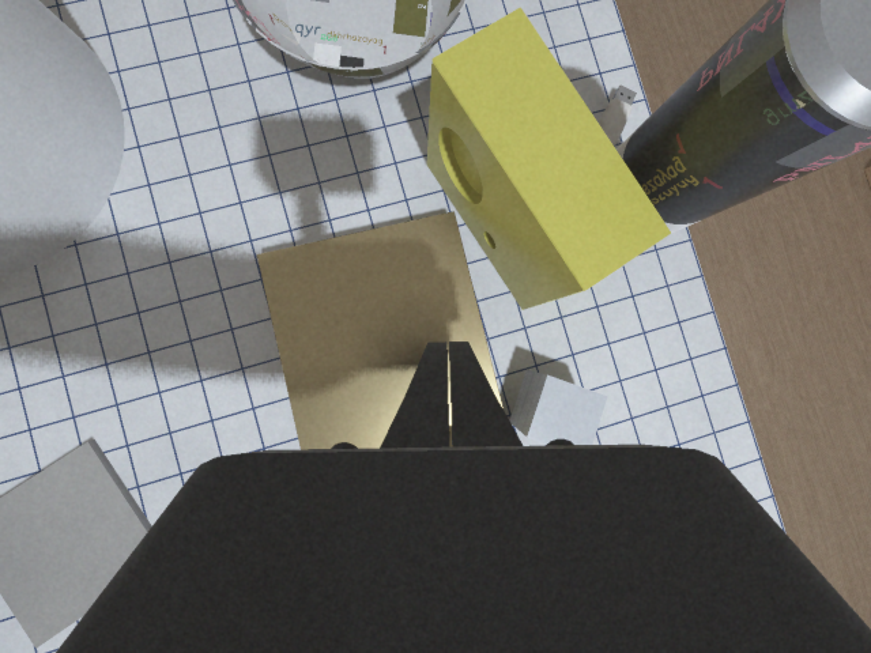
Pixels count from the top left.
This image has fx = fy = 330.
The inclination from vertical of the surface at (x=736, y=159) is 0 degrees.
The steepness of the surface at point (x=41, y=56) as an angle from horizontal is 89 degrees.
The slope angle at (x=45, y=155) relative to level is 90 degrees.
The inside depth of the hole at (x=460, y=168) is 0.7 centimetres.
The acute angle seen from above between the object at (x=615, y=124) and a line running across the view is 65 degrees.
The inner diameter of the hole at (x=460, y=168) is 4.0 centimetres.
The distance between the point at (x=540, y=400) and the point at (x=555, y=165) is 11.1 centimetres.
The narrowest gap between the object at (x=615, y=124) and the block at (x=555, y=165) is 5.4 centimetres.
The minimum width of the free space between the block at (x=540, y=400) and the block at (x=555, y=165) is 3.8 centimetres.
